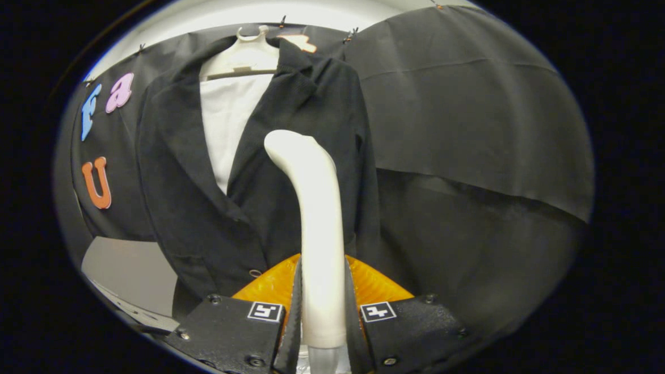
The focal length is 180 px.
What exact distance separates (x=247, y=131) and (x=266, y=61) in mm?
156

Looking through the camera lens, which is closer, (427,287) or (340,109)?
(340,109)

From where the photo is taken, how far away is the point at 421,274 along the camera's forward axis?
0.519m

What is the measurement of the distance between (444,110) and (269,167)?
1.493ft

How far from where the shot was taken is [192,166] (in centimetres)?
17.3

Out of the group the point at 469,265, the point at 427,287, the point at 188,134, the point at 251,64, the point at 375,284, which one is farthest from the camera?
the point at 427,287

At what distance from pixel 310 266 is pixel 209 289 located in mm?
287

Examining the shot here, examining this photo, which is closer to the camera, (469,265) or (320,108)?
(320,108)

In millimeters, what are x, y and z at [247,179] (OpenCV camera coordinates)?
(-117, -12, 232)

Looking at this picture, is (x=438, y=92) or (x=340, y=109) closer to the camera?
(x=340, y=109)

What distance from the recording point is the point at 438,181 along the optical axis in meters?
0.439

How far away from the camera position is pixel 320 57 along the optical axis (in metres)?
0.251

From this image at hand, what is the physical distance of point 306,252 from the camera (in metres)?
0.115

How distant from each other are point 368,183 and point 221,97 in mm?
292

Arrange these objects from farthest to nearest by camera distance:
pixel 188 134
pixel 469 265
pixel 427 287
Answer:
pixel 427 287 > pixel 469 265 > pixel 188 134

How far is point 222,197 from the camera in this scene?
0.204m

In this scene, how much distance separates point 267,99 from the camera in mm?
209

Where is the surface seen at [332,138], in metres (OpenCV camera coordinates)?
(0.000, -0.083, 0.264)

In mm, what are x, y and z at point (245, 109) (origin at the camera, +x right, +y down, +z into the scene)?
(-123, -125, 215)

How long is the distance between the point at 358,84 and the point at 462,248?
1.719 feet

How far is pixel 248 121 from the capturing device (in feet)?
0.690

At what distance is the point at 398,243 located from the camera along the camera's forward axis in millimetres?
612

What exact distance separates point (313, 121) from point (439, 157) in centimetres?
35.7
